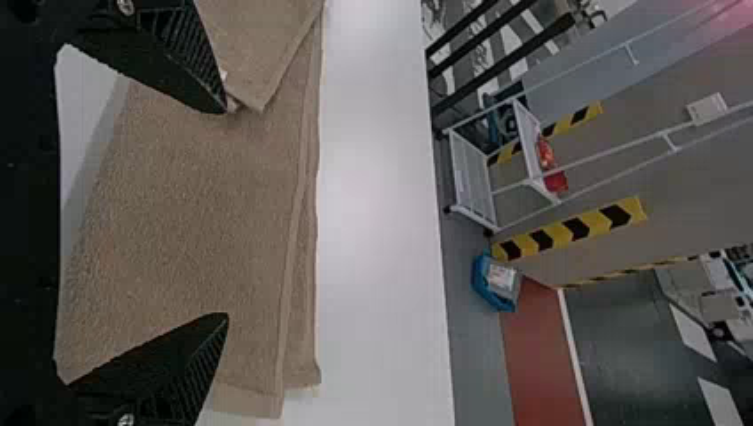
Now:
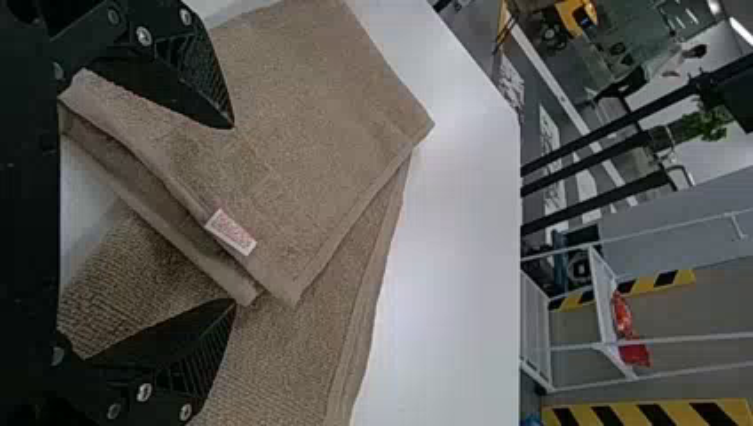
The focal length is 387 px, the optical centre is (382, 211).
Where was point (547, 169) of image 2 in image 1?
[471, 31]
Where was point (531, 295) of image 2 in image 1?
[471, 156]
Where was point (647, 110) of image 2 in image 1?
out of view
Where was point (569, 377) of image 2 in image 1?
[509, 215]
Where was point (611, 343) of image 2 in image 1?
[537, 176]
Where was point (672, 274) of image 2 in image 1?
[584, 110]
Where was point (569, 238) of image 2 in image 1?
[498, 98]
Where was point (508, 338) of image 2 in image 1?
[423, 144]
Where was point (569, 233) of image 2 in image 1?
[498, 94]
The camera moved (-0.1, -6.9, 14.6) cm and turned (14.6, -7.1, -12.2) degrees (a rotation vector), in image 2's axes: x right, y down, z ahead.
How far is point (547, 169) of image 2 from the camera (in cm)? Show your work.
Match in image 1: (471, 31)
Lens distortion: small
With the camera's turn undone = (471, 31) rotated by (-14.6, 7.1, 12.2) degrees = (540, 161)
Shift in y = 161 - 169 = -8 px, too small to triangulate
Estimated depth: about 339.2 cm
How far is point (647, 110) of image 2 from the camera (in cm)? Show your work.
Match in image 1: out of view, so can't triangulate
Estimated depth: about 168.1 cm
